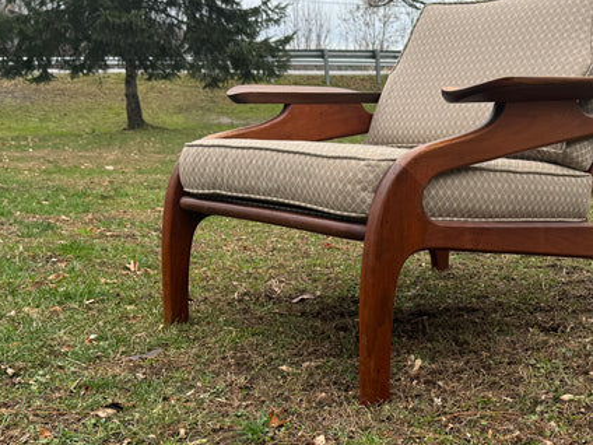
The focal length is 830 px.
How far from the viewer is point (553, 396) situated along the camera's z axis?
2091 mm

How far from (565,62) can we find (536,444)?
1.43 m

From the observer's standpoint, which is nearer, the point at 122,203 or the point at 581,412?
the point at 581,412

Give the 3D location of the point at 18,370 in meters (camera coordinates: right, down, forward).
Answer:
(-0.80, 0.43, 2.52)

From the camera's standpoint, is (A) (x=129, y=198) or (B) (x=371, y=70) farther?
(B) (x=371, y=70)

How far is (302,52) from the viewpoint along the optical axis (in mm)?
22828

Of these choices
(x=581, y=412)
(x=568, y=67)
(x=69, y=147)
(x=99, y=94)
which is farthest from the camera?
(x=99, y=94)

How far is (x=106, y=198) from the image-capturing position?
6.86 meters

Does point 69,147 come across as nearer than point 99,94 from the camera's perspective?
Yes

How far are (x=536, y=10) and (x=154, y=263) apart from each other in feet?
6.92

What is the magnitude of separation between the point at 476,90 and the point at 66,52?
16009mm

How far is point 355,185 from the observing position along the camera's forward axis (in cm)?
210

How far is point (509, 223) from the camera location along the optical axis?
2.30 meters

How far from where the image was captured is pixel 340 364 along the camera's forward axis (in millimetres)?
2442

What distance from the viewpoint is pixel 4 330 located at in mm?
2875

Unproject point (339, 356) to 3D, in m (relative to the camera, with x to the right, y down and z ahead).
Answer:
(0.13, 0.41, 2.53)

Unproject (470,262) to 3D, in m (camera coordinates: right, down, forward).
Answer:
(0.82, 0.19, 3.86)

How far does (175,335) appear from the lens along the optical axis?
2.81 metres

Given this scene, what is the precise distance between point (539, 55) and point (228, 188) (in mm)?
1191

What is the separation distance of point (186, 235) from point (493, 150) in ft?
3.73

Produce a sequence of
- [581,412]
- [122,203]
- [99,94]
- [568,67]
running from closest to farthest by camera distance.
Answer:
[581,412] → [568,67] → [122,203] → [99,94]

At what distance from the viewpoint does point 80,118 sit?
1911 centimetres

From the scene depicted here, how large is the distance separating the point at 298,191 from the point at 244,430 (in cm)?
66
